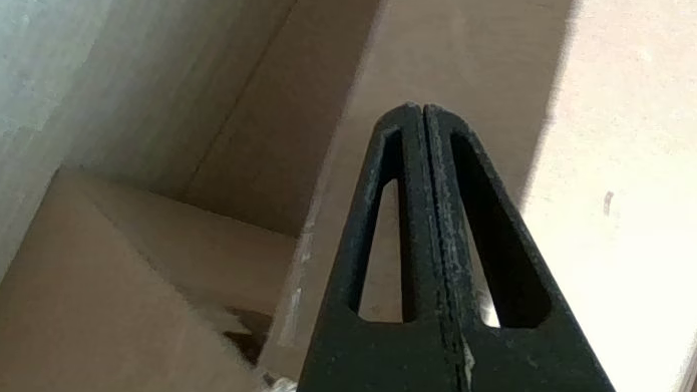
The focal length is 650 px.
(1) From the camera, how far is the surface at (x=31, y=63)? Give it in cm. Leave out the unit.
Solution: 20.4
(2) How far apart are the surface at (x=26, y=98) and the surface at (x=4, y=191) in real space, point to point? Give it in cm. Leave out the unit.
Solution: 3.2
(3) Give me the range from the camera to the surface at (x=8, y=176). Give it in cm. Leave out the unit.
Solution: 21.4
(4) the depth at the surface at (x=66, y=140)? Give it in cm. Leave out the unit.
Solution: 22.5
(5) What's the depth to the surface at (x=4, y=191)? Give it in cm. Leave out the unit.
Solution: 21.5
